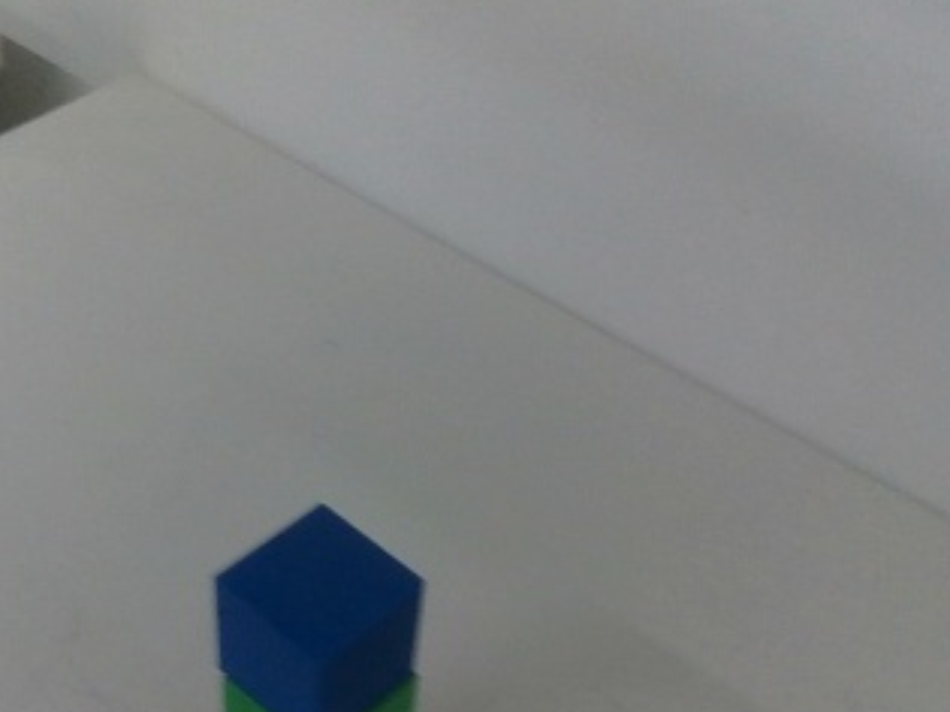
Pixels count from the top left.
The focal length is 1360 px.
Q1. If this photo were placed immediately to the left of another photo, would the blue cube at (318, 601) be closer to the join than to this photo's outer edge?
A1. no

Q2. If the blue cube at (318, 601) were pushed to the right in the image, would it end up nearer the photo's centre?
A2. yes

